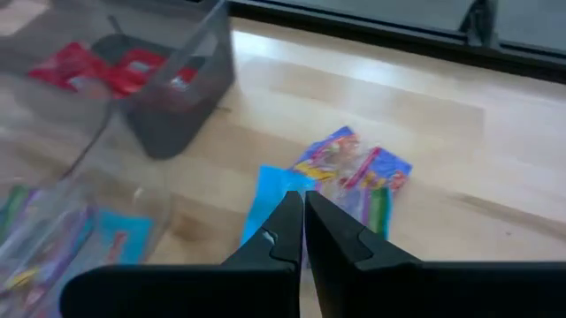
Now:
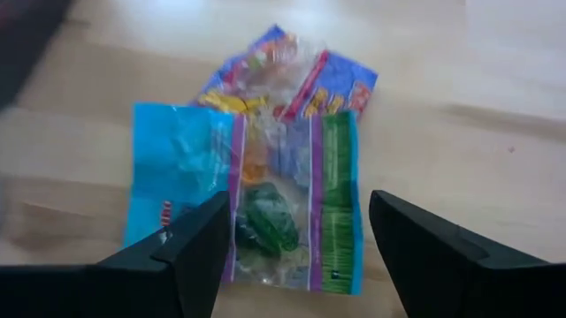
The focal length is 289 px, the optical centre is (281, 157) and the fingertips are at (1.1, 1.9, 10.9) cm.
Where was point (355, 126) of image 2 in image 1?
[390, 198]
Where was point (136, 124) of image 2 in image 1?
[258, 178]
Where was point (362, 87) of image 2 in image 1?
[400, 174]
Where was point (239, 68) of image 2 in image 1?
[320, 151]
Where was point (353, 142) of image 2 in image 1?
[388, 208]
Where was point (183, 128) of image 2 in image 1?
[284, 184]
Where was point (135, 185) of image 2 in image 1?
[251, 213]
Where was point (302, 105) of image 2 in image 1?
[358, 180]
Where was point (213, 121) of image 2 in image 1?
[302, 182]
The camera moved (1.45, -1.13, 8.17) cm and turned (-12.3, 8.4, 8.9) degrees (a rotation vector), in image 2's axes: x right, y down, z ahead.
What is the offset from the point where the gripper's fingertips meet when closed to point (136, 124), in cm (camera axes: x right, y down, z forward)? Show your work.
In image 1: (258, 178)
Lens distortion: small
Without the rotation = (258, 178) rotated by (12.3, -8.4, -8.9) degrees = (213, 122)
Shift in x = 213 - 136 = 77 px
Pixels from centre = 213 - 281 = -68 px
Depth = (focal length * move right - pixels from centre * move ahead) / shift = (289 * 1.45 - (-68) * 8.17) / 77 = (419.05 - (-555.56)) / 77 = 974.61 / 77 = 12.7 cm
Right of the camera = (x - centre x) * depth / focal length = (136 - 281) * 12.7 / 289 = -6.4 cm
Down from the camera = (y - centre y) * depth / focal length = (124 - 157) * 12.7 / 289 = -1.5 cm
From the fingertips = (right, down, depth) - fingertips = (-6.4, -1.5, 12.7) - (1.1, 1.9, 10.9) = (-7.5, -3.4, 1.8) cm
Would closing now pinch that exact spot? no
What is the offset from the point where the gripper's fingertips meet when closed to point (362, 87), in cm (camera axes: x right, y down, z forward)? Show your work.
In image 1: (400, 174)
Lens distortion: small
Without the rotation = (400, 174) rotated by (12.3, -8.4, -8.9) degrees = (351, 97)
Shift in x = 351 - 362 = -11 px
Pixels from centre = 351 - 281 = 70 px
Depth = (focal length * move right - pixels from centre * move ahead) / shift = (289 * 1.45 - 70 * 8.17) / (-11) = (419.05 - 571.9) / (-11) = -152.85 / (-11) = 13.9 cm
Right of the camera = (x - centre x) * depth / focal length = (362 - 281) * 13.9 / 289 = 3.9 cm
Down from the camera = (y - centre y) * depth / focal length = (87 - 157) * 13.9 / 289 = -3.4 cm
From the fingertips = (right, down, depth) - fingertips = (3.9, -3.4, 13.9) - (1.1, 1.9, 10.9) = (2.8, -5.3, 3.0) cm
Would closing now pinch that exact spot? no
